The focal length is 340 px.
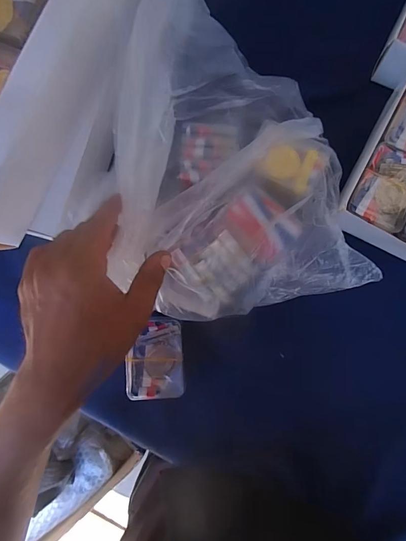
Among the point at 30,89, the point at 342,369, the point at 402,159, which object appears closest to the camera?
the point at 30,89

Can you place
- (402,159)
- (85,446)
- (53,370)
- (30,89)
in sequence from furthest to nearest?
(85,446) > (402,159) > (30,89) > (53,370)

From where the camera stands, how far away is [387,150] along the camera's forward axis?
12.46 inches

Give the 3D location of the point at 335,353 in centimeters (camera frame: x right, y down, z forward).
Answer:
(16.1, 10.1, 40.5)

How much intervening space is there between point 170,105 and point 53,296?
18.6 centimetres

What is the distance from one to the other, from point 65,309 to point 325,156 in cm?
27.1

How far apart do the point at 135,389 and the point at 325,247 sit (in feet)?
0.76

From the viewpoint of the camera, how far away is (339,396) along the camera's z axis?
1.301 feet

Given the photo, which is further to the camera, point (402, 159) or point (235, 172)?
point (402, 159)

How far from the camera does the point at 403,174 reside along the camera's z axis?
31.8cm

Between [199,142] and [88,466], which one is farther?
[88,466]

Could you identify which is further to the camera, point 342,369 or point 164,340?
point 342,369

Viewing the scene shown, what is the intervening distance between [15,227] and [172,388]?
0.706 feet

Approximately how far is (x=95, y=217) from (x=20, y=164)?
0.353ft

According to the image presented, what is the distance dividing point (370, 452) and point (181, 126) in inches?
15.86

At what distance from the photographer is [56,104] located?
0.30m

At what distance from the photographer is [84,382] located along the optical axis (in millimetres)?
251

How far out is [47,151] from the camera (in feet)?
1.04

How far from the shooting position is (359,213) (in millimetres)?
323

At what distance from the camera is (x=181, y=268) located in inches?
12.03

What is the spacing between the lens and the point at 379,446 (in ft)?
1.21

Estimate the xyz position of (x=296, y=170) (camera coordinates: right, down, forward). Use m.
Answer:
(0.095, -0.101, 0.332)

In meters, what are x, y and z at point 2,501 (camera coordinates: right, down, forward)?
(-0.149, 0.174, 0.272)
